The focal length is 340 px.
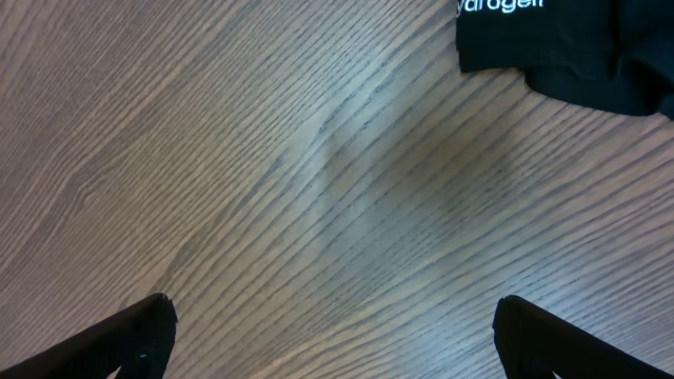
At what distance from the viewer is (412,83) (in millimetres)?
211

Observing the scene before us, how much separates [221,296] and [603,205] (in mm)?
275

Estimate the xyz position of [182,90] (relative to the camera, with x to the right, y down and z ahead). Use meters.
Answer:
(-0.107, -0.070, 0.241)

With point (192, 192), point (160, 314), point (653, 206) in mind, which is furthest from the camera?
point (192, 192)

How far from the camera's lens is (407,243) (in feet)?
0.771

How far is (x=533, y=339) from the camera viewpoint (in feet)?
0.254

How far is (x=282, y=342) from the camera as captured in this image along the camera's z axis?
0.274m

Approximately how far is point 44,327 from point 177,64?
0.946 ft

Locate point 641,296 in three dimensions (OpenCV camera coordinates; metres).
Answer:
(0.194, 0.068, 0.213)

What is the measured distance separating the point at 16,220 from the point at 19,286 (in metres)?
0.068

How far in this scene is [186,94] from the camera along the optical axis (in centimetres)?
24.1

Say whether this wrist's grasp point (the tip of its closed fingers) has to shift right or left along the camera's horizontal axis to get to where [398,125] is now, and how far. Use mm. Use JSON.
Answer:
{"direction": "right", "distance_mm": 41}

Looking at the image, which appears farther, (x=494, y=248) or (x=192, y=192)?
(x=192, y=192)

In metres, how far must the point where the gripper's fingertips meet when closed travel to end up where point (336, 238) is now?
0.149

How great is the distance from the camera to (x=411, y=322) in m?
0.248

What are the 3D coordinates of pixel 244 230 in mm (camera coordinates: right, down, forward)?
(-67, 31, 257)

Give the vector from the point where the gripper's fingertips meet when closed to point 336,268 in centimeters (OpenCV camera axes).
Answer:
(0.2, 2.4, 15.5)

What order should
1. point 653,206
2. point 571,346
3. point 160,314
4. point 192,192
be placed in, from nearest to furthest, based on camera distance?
1. point 571,346
2. point 160,314
3. point 653,206
4. point 192,192

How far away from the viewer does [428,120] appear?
0.703 feet

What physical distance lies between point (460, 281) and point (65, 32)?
0.335m

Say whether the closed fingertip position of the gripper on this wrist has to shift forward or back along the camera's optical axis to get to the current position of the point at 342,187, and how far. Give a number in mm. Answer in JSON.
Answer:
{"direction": "forward", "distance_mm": 140}

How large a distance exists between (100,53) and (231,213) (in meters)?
0.150

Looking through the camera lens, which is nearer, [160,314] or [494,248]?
[160,314]

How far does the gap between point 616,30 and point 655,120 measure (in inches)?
2.26

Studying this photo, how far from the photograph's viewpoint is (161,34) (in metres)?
0.234

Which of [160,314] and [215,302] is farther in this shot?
[215,302]

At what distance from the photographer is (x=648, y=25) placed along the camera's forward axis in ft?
0.540
